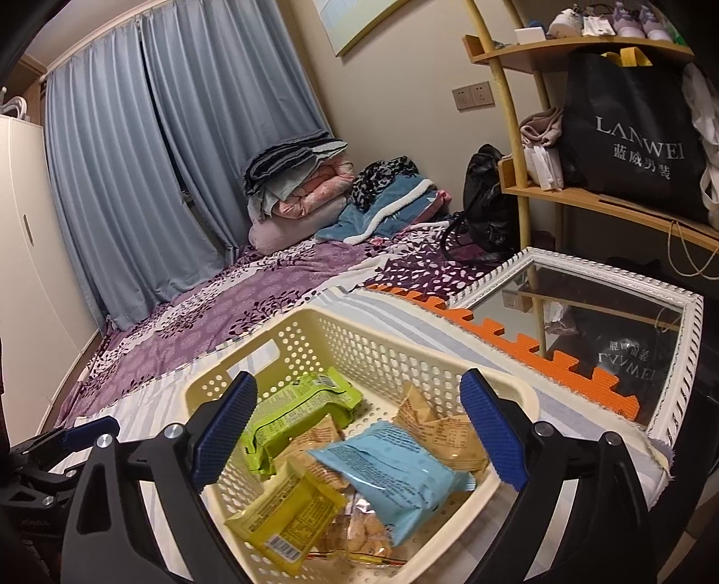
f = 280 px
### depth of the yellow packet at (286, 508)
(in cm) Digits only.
13.4

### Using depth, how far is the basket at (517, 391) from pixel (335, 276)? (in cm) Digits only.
78.2

